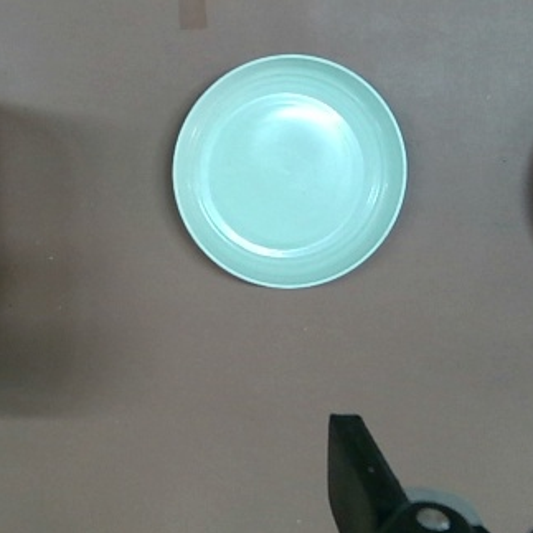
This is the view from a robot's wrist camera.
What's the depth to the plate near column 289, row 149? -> Roughly 22.0 in.
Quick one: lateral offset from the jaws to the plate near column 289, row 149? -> Right by 4.0 in.
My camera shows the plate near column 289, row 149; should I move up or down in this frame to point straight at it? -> Up.
